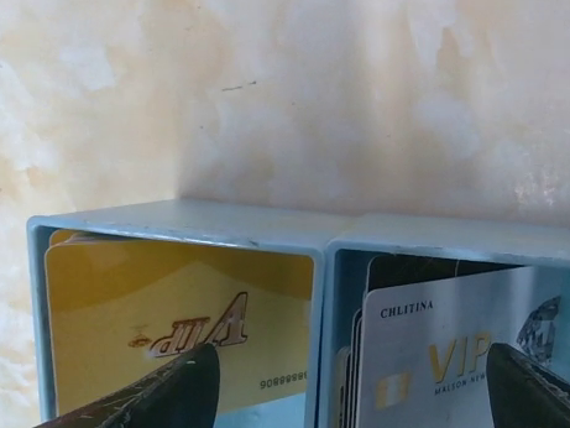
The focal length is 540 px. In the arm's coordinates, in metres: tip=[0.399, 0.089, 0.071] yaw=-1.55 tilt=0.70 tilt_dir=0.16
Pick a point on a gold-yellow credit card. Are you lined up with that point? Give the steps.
Gold-yellow credit card: at (148, 296)
Going straight down, the gripper lands at: (352, 354)
Offset right in the picture ≈ -0.050 m
Offset up in the picture ≈ 0.018 m
Picture right, in the arm's axes = (cos(yaw), sin(yaw)) = (cos(-1.55), sin(-1.55)) = (0.021, -1.000)
Picture up, in the arm's axes = (-sin(yaw), cos(yaw)) = (1.000, 0.021)
Move = offset right * picture right + offset up * picture up = -0.050 * (0.021, -1.000) + 0.018 * (1.000, 0.021) = (0.017, 0.050) m
New position = tip + move = (0.399, 0.089) + (0.017, 0.050) = (0.416, 0.139) m
Distance to move = sqrt(0.017^2 + 0.050^2) = 0.053 m
Lined up (within 0.02 m)? 0.053 >= 0.02, so no
